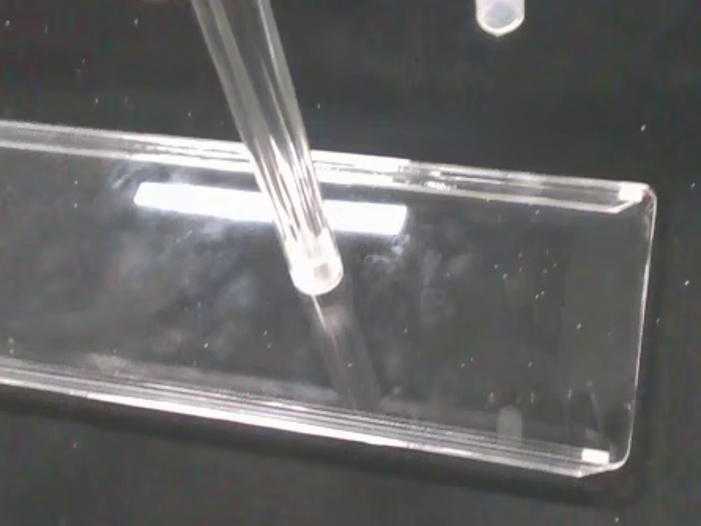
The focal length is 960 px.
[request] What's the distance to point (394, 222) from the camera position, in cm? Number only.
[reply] 31.2
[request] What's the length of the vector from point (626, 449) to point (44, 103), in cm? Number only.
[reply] 24.6
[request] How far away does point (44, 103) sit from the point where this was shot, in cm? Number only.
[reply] 37.1
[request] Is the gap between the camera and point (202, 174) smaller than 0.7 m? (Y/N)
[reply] Y
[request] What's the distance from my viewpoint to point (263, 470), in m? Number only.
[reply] 0.272
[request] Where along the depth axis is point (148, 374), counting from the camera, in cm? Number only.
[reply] 29.5
